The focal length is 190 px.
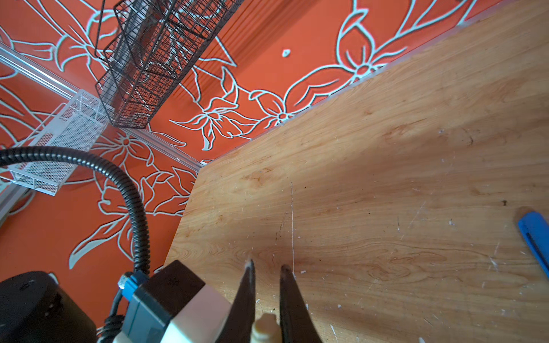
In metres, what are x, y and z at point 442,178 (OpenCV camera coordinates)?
(0.217, 0.014, 0.238)

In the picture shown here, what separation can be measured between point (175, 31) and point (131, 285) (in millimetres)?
489

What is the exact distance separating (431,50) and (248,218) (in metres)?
0.471

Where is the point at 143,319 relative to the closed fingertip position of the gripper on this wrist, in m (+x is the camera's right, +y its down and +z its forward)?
(-0.061, 0.021, 0.001)

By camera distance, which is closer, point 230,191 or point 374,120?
point 374,120

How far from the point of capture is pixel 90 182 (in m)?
0.625

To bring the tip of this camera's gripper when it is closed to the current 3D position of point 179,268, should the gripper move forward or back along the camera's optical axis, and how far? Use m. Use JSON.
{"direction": "forward", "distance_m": 0.024}

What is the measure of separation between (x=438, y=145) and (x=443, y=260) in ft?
0.453

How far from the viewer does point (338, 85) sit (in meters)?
0.470

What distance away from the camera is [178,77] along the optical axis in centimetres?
48.3

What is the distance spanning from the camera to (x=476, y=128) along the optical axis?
238 millimetres

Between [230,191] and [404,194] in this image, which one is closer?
[404,194]

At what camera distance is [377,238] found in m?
0.257

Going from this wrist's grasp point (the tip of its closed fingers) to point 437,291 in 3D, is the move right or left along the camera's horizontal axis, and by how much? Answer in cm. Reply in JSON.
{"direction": "right", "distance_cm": 17.5}

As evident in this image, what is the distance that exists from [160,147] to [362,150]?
0.774 metres

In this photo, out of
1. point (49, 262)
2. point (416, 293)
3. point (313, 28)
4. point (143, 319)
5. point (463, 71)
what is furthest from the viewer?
point (49, 262)

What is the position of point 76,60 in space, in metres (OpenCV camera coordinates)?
(-0.542, -0.280, 0.542)

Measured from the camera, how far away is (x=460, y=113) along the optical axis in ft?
0.845

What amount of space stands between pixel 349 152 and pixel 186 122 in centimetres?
56.9

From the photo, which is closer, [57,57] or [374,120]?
[374,120]

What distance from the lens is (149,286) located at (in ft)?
0.332

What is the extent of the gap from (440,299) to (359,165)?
7.21 inches

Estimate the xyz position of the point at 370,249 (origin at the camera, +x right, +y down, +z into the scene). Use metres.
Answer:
(0.137, 0.105, 0.256)

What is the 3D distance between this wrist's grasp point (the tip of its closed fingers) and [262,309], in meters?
0.292

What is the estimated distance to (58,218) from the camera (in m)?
0.555

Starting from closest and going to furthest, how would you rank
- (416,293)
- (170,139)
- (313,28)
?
(416,293)
(313,28)
(170,139)

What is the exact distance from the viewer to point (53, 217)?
0.549 meters
